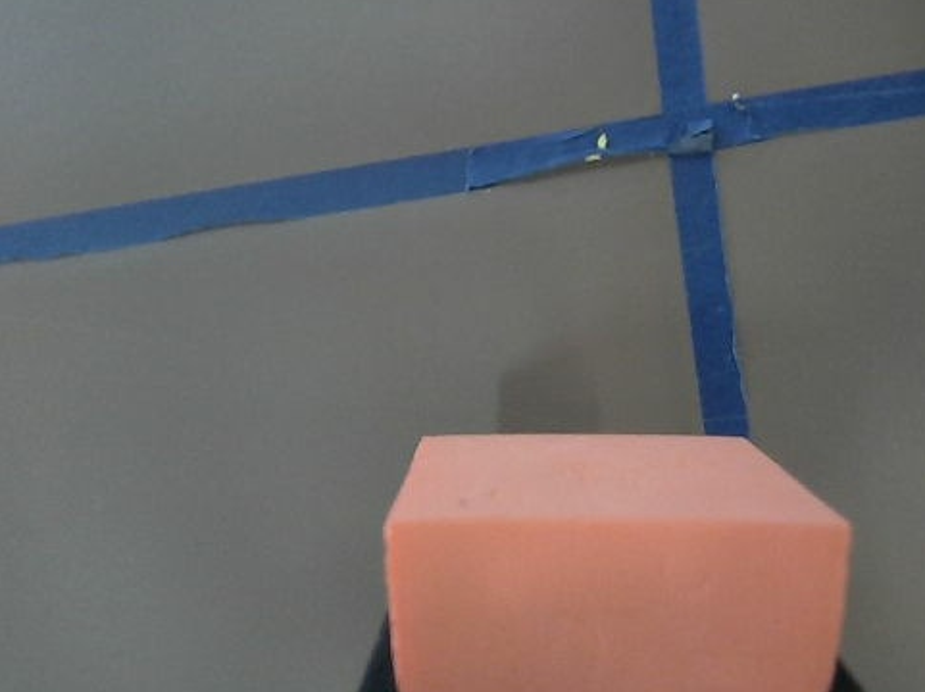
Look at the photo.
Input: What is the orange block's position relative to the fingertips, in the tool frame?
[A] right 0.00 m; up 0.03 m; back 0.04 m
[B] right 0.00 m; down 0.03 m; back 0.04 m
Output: A
